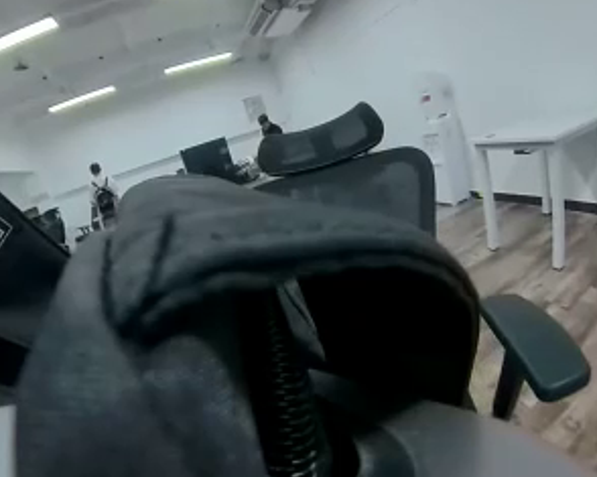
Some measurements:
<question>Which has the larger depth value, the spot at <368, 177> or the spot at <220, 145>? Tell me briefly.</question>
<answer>The spot at <220, 145>.</answer>
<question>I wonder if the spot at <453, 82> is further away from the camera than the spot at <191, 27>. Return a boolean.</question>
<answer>false</answer>
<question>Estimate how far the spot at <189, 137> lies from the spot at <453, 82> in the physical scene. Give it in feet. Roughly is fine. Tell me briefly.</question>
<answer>About 14 ft.</answer>
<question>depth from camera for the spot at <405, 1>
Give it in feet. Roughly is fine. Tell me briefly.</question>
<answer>9 ft from the camera.</answer>
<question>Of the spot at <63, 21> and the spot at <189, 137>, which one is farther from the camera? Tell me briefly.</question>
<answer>The spot at <189, 137>.</answer>
